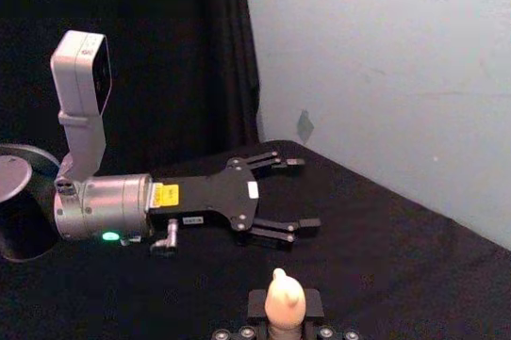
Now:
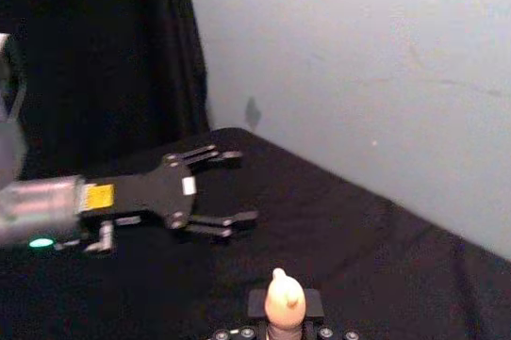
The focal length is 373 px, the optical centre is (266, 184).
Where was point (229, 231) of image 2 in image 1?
[292, 237]
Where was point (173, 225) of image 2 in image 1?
[238, 227]
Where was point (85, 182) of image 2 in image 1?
[153, 180]
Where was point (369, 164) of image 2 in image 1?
[427, 180]
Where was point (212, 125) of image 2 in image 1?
[262, 137]
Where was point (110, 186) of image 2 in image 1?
[177, 186]
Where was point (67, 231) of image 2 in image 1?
[135, 226]
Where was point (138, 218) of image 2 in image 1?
[201, 219]
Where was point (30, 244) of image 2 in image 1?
[102, 237]
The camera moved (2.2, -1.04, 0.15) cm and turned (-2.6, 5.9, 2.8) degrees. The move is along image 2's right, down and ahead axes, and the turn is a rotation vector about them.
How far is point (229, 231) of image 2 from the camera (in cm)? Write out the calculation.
In image 1: (292, 237)
Lens distortion: small
With the camera's turn undone = (292, 237) rotated by (2.6, -5.9, -2.8) degrees = (256, 219)
Disparity in x = 256 - 229 = 27 px
Pixels from centre = 256 - 266 = -10 px
Depth = (focal length * move right - pixels from centre * move ahead) / disparity = (373 * 2.2 - (-10) * 0.15) / 27 = (820.6 - (-1.5)) / 27 = 822.1 / 27 = 30.4 cm
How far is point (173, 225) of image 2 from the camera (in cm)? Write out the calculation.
In image 1: (238, 227)
Lens distortion: small
With the camera's turn undone = (238, 227) rotated by (2.6, -5.9, -2.8) degrees = (201, 213)
Disparity in x = 201 - 173 = 28 px
Pixels from centre = 201 - 266 = -65 px
Depth = (focal length * move right - pixels from centre * move ahead) / disparity = (373 * 2.2 - (-65) * 0.15) / 28 = (820.6 - (-9.75)) / 28 = 830.35 / 28 = 29.7 cm
